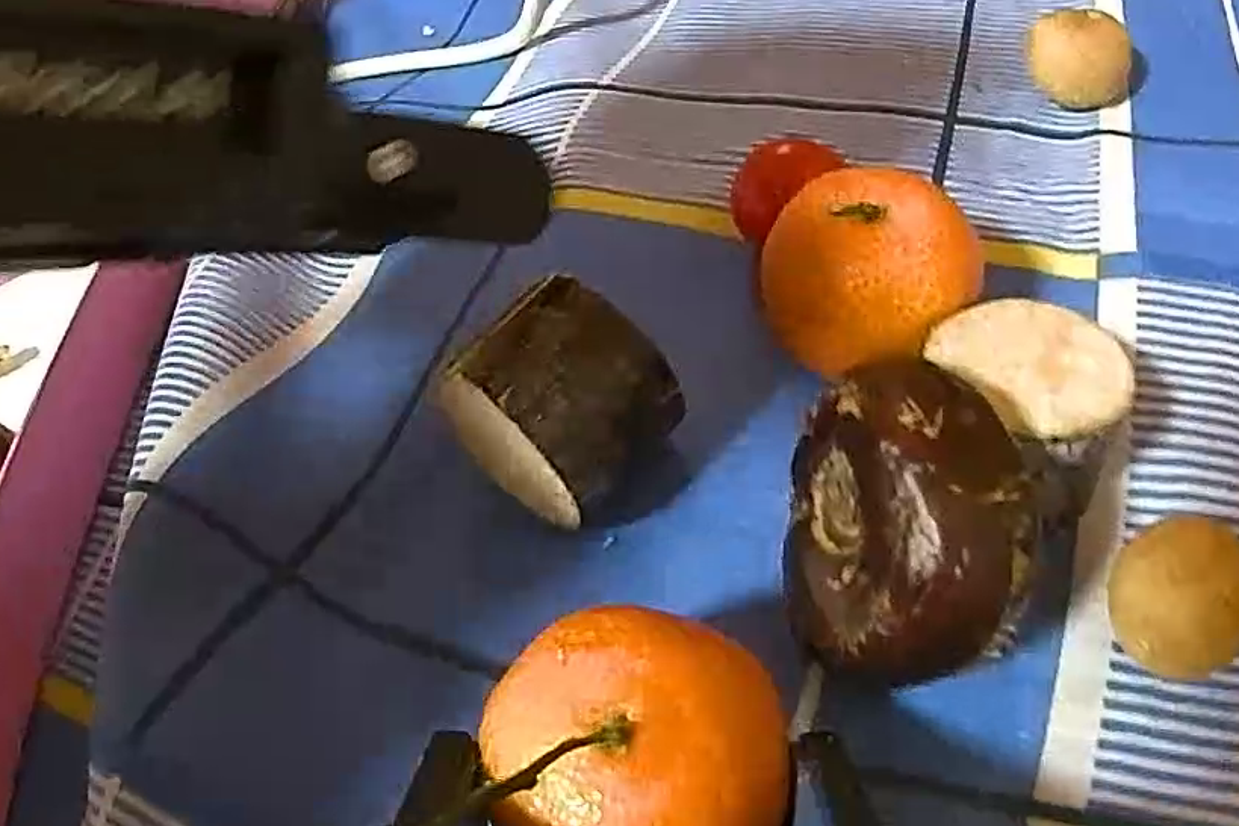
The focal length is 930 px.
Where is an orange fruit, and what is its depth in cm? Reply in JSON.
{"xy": [664, 814], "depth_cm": 10.0}
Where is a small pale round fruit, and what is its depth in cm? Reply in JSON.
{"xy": [1185, 583], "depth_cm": 10.5}
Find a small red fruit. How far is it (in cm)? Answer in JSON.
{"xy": [757, 179], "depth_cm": 17.3}
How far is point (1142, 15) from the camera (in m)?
0.197
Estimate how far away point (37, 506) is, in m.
0.174
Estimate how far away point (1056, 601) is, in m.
0.129
